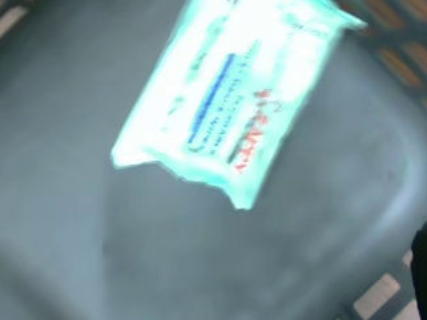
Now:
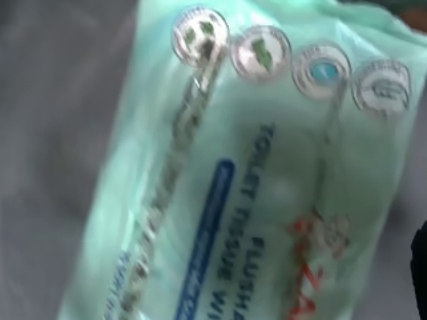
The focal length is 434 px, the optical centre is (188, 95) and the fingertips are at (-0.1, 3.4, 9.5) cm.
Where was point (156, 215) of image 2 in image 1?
[192, 73]
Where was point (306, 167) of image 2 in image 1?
[271, 65]
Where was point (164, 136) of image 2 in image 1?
[202, 35]
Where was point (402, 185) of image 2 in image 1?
[317, 90]
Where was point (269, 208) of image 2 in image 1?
[249, 81]
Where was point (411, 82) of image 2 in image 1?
[330, 32]
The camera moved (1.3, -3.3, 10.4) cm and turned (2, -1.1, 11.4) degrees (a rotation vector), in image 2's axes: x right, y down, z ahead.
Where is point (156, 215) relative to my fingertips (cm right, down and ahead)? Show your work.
Same point in image 1: (192, 73)
Lens distortion: small
Corrected for the turn = (192, 73) rotated by (-2, 1.1, -11.4) degrees = (197, 87)
Shift in y = 87 − 215 = -128 px
Pixels from centre = 87 − 95 = -8 px
Depth = (focal length × move down − pixels from centre × move ahead) ÷ shift = (434 × (-3.3) − (-8) × 10.4) ÷ (-128) = (-1432.2 − (-83.2)) ÷ (-128) = -1349 ÷ (-128) = 10.5 cm
Right of the camera = (x − centre x) × depth ÷ focal length = (156 − 188) × 10.5 ÷ 434 = -0.8 cm
Down from the camera = (y − centre y) × depth ÷ focal length = (215 − 95) × 10.5 ÷ 434 = 2.9 cm
From the fingertips = (right, down, depth) − fingertips = (-0.8, 2.9, 10.5) − (-0.1, 3.4, 9.5) = (-0.7, -0.5, 1.0) cm
Would the fingertips close on that exact spot? maybe
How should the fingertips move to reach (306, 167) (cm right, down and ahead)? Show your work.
Same point in image 1: (271, 65)
Lens distortion: small
Corrected for the turn = (271, 65) rotated by (-2, 1.1, -11.4) degrees = (273, 63)
Shift in y = 63 − 167 = -104 px
Pixels from centre = 63 − 95 = -32 px
Depth = (focal length × move down − pixels from centre × move ahead) ÷ shift = (434 × (-3.3) − (-32) × 10.4) ÷ (-104) = (-1432.2 − (-332.8)) ÷ (-104) = -1099.4 ÷ (-104) = 10.6 cm
Right of the camera = (x − centre x) × depth ÷ focal length = (306 − 188) × 10.6 ÷ 434 = 2.9 cm
Down from the camera = (y − centre y) × depth ÷ focal length = (167 − 95) × 10.6 ÷ 434 = 1.8 cm
From the fingertips = (right, down, depth) − fingertips = (2.9, 1.8, 10.6) − (-0.1, 3.4, 9.5) = (3.0, -1.6, 1.1) cm
Would the fingertips close on that exact spot? no
